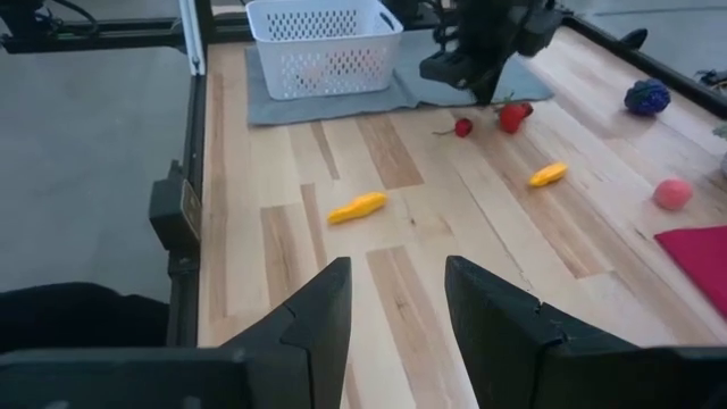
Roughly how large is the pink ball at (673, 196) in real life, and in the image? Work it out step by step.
True size ~ 3.3 cm
Edges: (673, 178), (673, 209)
Size in pixels = 209 - 178 = 31 px
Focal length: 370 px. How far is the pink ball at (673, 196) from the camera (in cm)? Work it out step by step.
Depth = focal length * true size / size in pixels = 370 * 3.3 / 31 = 39.4 cm
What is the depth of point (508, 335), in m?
0.068
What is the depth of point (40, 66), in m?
2.095
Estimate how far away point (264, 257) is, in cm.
32.2
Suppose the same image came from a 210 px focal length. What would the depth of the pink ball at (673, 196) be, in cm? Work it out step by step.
Depth = focal length * true size / size in pixels = 210 * 3.3 / 31 = 22.4 cm
